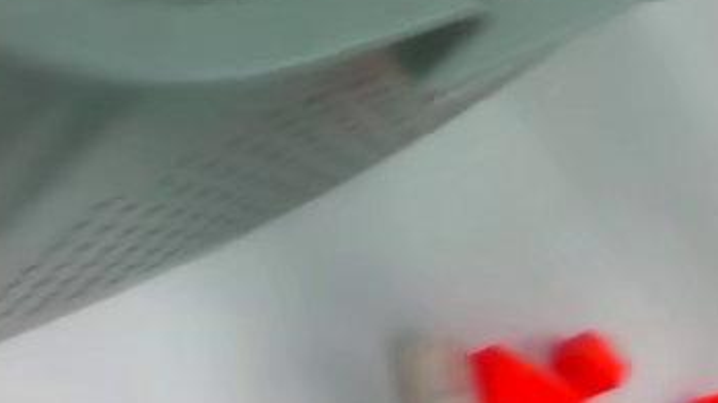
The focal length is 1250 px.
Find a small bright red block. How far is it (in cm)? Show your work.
Pixel: (587, 362)
Edges: (570, 384), (609, 344)
Size in the image = √((609 − 570)² + (384 − 344)²) = 56 px
Actual size ≈ 1.6 cm
Depth = focal length × actual size / size in the image = 1250 × 1.6 / 56 = 35.7 cm
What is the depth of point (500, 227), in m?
0.395
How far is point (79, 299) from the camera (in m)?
0.284
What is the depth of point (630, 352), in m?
0.396
